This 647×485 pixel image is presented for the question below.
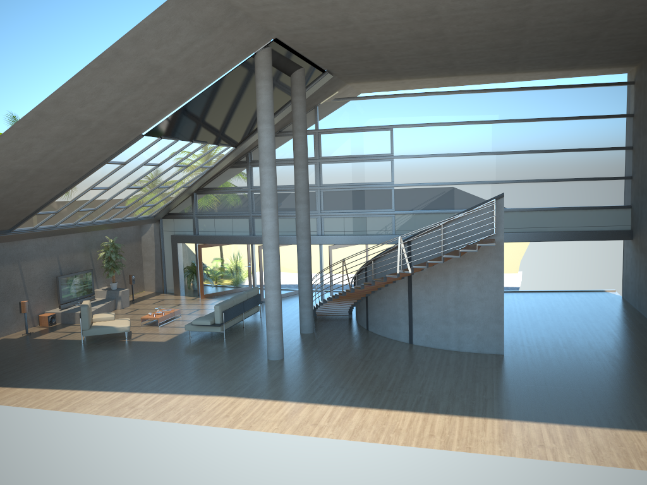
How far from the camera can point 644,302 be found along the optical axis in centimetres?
1573

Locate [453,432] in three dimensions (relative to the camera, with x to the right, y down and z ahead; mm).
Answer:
(2040, 2983, 8803)

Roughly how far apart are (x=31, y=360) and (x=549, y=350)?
477 inches

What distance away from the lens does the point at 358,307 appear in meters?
15.8

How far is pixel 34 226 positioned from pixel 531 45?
535 inches

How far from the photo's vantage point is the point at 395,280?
45.0 ft

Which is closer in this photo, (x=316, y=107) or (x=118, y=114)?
(x=118, y=114)

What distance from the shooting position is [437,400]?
10126mm

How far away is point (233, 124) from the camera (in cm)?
1568

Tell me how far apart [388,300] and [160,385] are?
585 cm

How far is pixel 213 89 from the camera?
1269 cm

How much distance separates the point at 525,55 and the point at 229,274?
1246cm

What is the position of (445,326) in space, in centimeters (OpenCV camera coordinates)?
(285, 195, 1306)

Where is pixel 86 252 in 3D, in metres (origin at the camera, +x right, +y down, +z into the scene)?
(-8.02, 0.33, 18.93)

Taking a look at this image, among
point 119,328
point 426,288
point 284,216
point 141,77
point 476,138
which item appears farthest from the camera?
point 284,216

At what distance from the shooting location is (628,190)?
17.2 m

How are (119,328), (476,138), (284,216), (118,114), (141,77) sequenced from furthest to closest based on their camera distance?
(284,216), (476,138), (119,328), (118,114), (141,77)

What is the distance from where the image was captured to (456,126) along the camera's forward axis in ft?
57.5

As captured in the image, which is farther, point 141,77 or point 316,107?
point 316,107

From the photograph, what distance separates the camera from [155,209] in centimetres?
1991

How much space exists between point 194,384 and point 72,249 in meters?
9.35

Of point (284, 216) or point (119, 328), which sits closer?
point (119, 328)

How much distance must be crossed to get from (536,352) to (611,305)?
19.6 ft
